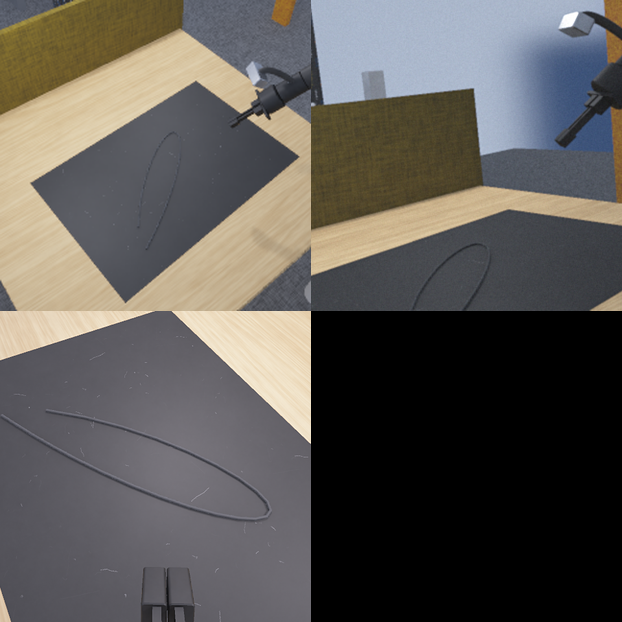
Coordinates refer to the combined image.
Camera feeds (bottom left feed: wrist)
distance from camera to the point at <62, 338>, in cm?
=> 50.4cm.
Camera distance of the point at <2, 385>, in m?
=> 0.440m.
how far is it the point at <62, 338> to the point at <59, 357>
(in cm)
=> 5.0cm.
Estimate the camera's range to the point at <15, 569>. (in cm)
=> 30.6cm.
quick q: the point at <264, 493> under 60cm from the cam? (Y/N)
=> Y.
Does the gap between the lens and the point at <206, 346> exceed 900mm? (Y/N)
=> N.
